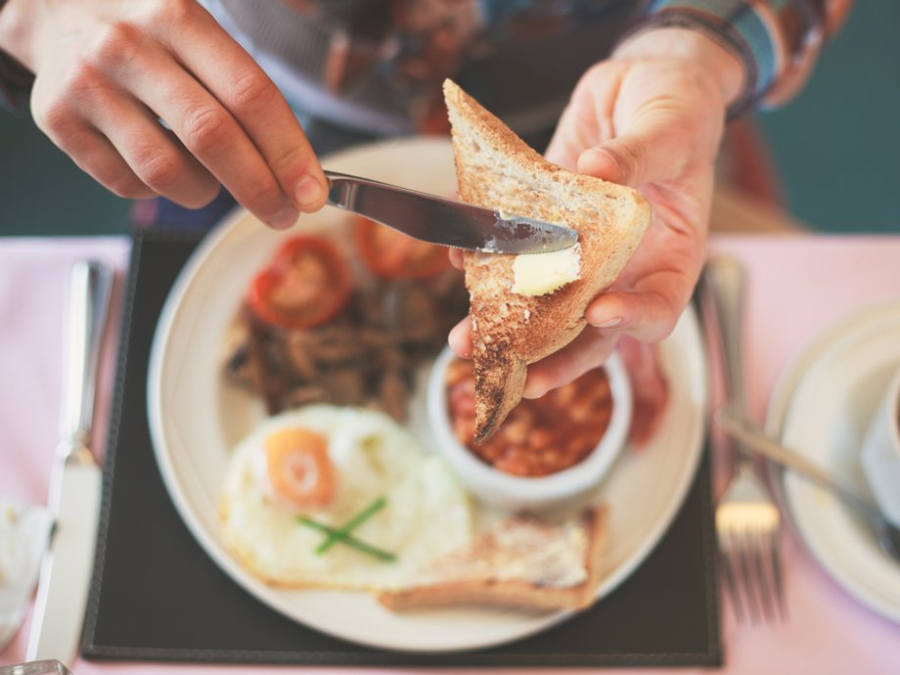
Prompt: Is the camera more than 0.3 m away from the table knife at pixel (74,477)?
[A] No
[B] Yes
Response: B

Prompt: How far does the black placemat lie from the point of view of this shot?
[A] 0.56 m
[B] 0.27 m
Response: A

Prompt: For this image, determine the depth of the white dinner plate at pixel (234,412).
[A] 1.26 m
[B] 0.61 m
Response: B

